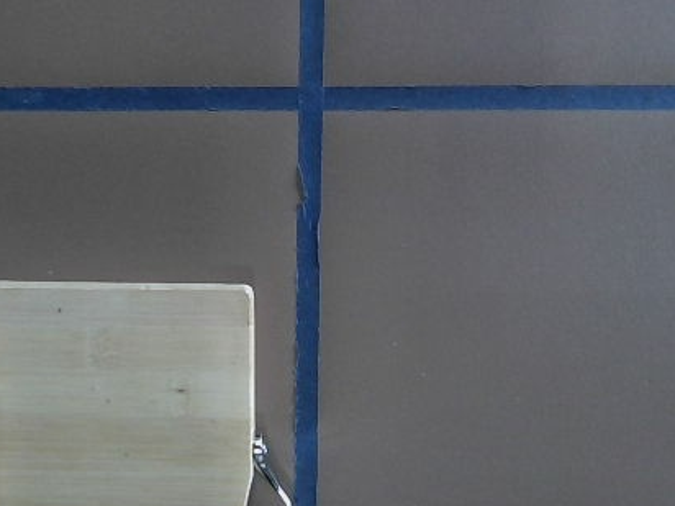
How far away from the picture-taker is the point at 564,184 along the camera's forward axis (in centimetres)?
32.8

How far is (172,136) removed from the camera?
0.32 meters

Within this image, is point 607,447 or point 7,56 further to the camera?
point 607,447

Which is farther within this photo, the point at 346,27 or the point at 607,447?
the point at 607,447

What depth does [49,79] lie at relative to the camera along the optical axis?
31.6cm

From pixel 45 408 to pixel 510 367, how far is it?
200 millimetres

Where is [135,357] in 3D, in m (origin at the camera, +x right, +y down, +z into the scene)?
(-0.086, 0.044, 0.316)

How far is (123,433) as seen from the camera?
31.8 centimetres

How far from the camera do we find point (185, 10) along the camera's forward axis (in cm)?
31.6

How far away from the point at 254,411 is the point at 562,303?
0.14m

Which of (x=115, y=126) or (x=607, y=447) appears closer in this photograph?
(x=115, y=126)

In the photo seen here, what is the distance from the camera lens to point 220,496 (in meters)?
0.32

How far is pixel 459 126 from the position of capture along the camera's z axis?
0.32 m

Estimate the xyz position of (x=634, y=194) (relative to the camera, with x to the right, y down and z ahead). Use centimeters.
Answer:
(12.4, -2.5, 33.0)

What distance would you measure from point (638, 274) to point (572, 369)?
0.05 m

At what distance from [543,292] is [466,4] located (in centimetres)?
12.6

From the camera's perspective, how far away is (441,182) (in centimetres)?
32.6

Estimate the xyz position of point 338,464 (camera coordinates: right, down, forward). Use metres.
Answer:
(0.000, 0.093, 0.336)

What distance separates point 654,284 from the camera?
1.095ft

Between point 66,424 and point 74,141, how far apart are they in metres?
0.12

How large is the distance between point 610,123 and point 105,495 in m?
0.27
